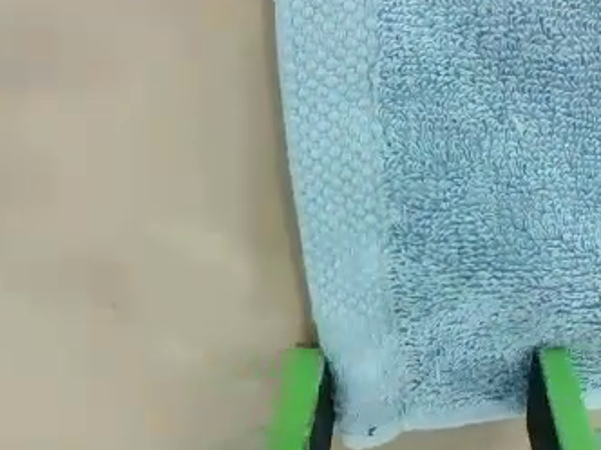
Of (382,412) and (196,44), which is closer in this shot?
(196,44)

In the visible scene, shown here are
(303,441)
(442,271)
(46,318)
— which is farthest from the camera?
(46,318)

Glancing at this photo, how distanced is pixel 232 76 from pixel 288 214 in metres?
0.031

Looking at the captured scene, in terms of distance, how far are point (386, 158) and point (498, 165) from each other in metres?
0.023

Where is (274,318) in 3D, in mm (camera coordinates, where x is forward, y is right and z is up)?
(151, -6, -22)

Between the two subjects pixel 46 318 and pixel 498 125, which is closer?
pixel 498 125

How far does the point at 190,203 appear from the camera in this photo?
141mm

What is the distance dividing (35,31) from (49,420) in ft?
0.360

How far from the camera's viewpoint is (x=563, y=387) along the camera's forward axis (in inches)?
4.80

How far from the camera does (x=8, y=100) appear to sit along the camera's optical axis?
13.7cm

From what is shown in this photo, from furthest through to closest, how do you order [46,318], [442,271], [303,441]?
[46,318] > [442,271] > [303,441]

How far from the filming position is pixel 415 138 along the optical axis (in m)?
0.127

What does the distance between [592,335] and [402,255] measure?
0.050m

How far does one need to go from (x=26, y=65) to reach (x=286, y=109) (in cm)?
5.9

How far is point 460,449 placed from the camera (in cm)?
16.0

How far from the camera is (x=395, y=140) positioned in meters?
0.128

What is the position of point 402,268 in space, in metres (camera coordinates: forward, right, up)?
(0.140, 0.022, -0.009)

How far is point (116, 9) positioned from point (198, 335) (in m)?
0.077

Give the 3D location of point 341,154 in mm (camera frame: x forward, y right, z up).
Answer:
(131, 8, 14)

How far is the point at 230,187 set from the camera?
0.138 meters

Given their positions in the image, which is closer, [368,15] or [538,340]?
[368,15]

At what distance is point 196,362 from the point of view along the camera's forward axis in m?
0.160

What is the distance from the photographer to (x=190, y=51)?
0.127 m
